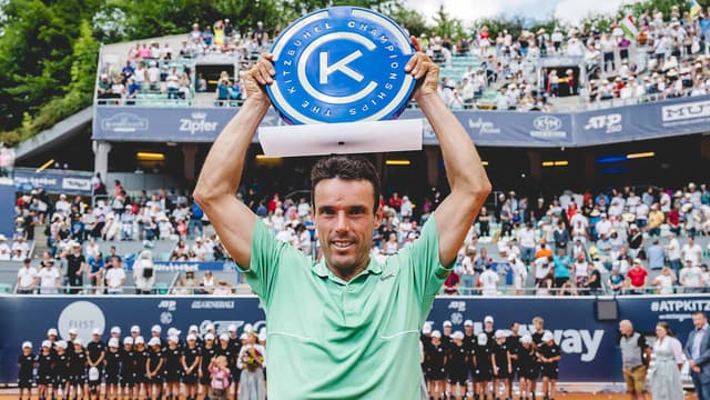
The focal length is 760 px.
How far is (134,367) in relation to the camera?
1616 centimetres

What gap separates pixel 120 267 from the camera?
18031 mm

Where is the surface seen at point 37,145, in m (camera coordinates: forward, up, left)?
(31.48, 2.28, 13.21)

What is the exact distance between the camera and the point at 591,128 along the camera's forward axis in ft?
82.0

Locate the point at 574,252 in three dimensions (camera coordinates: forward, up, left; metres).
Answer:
(19.41, -1.35, -5.61)

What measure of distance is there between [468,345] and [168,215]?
1068 cm

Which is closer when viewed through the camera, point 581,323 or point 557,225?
point 581,323

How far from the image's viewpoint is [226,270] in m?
18.3

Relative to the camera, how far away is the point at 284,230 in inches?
802

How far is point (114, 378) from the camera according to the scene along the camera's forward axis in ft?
52.8

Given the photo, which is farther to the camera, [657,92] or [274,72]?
[657,92]

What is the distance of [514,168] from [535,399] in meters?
14.7

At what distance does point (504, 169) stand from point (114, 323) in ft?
55.8

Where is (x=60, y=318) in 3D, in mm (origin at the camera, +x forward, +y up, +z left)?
(17062, -2662, 6636)

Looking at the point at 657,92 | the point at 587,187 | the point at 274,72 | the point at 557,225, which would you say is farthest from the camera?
the point at 587,187

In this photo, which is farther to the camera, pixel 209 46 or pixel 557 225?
pixel 209 46

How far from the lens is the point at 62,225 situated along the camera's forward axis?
822 inches

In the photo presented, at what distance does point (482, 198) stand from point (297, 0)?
4629cm

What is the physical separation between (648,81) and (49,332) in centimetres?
1974

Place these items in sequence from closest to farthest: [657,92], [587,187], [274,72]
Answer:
[274,72] < [657,92] < [587,187]

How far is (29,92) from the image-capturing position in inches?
1625

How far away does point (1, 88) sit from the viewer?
41438 millimetres

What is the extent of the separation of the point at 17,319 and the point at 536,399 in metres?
11.7
